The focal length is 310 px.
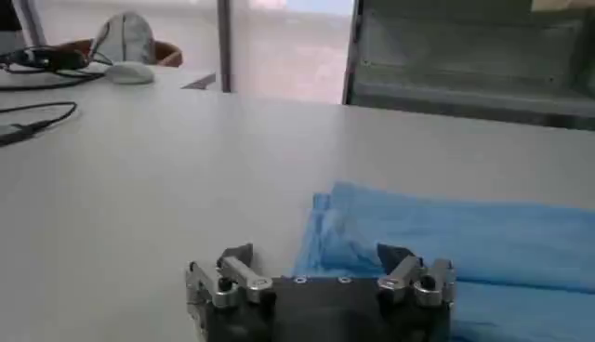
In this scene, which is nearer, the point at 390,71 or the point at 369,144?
the point at 369,144

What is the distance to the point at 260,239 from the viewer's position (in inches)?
9.68

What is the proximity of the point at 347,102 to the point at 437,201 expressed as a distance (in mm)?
771

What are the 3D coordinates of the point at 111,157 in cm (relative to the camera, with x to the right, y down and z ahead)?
(-21.7, -2.0, 35.4)

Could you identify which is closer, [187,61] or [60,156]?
[60,156]

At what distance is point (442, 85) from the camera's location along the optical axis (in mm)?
1113

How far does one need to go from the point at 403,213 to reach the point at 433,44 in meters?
1.289

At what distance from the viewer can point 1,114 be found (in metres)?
0.447

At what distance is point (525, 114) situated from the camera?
132.0 centimetres

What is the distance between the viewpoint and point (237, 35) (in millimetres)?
1671

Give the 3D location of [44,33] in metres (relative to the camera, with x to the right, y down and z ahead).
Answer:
(-1.569, -0.870, 1.880)

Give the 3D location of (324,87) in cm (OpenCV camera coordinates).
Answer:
(14.5, -47.8, 168.3)

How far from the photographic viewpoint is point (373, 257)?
22.7 centimetres

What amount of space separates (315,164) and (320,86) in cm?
140.2

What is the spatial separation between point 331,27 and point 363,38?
0.264 meters

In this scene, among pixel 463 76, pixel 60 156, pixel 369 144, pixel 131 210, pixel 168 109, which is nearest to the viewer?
pixel 131 210

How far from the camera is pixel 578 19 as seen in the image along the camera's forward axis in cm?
120.5

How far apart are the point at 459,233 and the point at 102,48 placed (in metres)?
1.654

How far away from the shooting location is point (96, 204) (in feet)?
0.892

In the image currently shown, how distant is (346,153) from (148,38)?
1384 mm

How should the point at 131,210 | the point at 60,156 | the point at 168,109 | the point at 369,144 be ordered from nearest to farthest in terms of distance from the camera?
the point at 131,210
the point at 60,156
the point at 369,144
the point at 168,109

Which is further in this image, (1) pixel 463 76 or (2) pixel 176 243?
(1) pixel 463 76

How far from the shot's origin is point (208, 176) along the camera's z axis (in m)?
0.329
